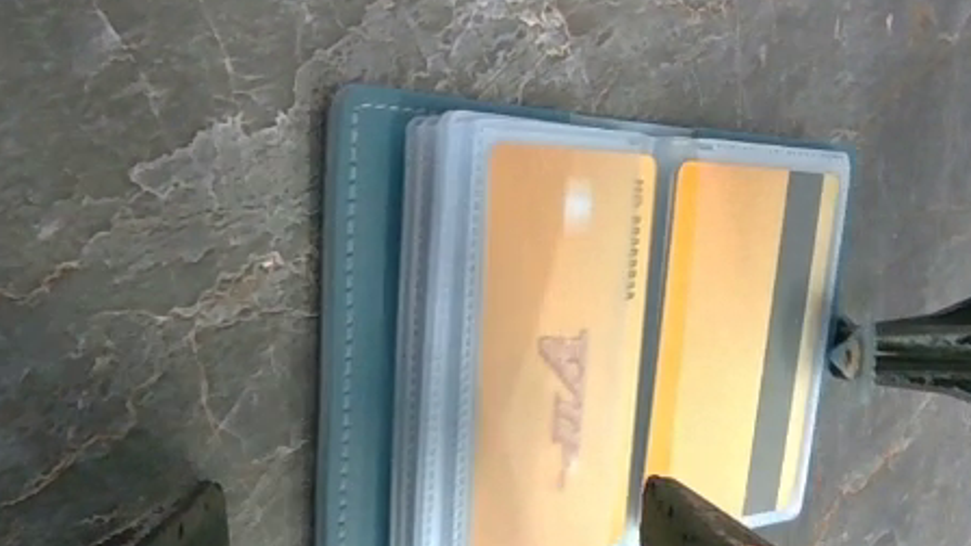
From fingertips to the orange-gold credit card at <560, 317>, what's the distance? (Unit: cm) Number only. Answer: 5.1
